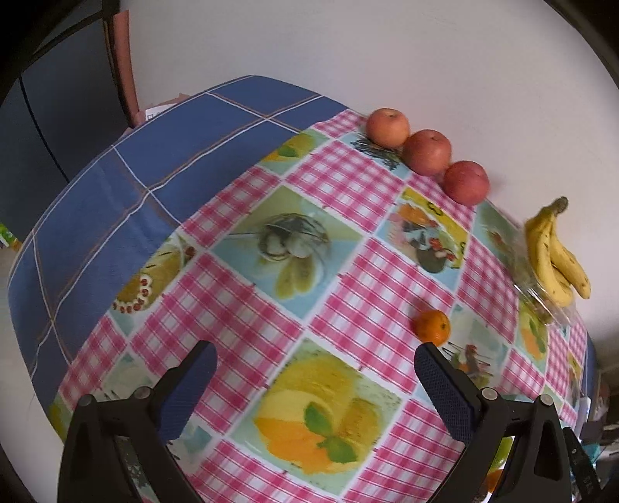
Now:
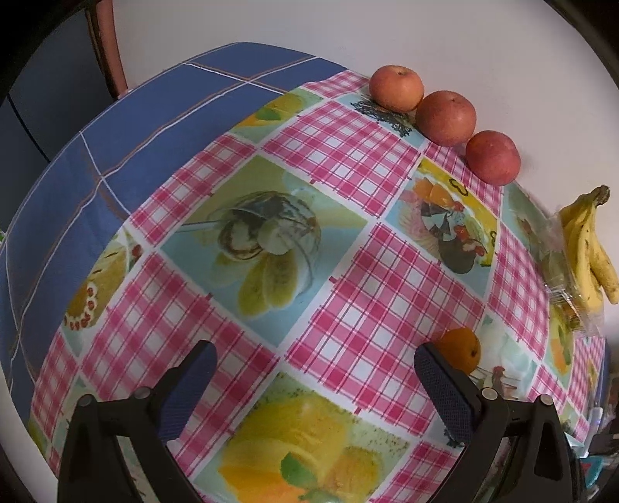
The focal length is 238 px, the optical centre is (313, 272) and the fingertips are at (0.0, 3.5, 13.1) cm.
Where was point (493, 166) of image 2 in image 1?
[465, 190]
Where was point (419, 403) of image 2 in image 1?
[406, 366]
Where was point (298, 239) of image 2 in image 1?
[315, 247]
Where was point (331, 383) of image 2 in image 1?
[341, 347]
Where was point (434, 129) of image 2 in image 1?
[417, 162]
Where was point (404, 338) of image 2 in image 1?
[392, 317]
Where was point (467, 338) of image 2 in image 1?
[439, 318]
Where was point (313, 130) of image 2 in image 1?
[323, 166]
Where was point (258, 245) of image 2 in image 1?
[287, 251]
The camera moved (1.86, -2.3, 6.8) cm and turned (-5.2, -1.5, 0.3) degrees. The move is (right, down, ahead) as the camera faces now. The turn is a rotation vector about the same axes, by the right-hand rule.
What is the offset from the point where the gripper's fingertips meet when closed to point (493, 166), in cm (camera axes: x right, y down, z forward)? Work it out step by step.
In image 1: (465, 190)
Lens distortion: too large to triangulate
Depth ≈ 19.6 cm
Right of the camera ≈ 20.9 cm
Down from the camera ≈ -12.2 cm
From the fingertips = (right, down, depth) - fingertips = (20.9, -12.2, 19.6) - (0.0, 3.5, 13.1) = (20.9, -15.7, 6.5) cm
Between the fingers? no
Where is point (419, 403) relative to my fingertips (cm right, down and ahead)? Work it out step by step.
In image 1: (406, 366)
Lens distortion: too large to triangulate
Depth ≈ 14.0 cm
Right of the camera ≈ 7.6 cm
Down from the camera ≈ 9.4 cm
From the fingertips = (right, down, depth) - fingertips = (7.6, 9.4, 14.0) - (0.0, 3.5, 13.1) = (7.6, 5.9, 0.9) cm
Between the fingers? no
